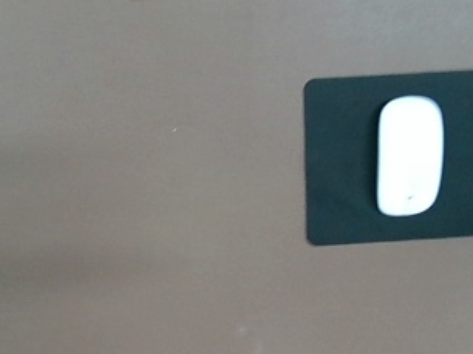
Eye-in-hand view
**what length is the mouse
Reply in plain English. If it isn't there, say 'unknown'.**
End to end, the mouse spans about 11.4 cm.

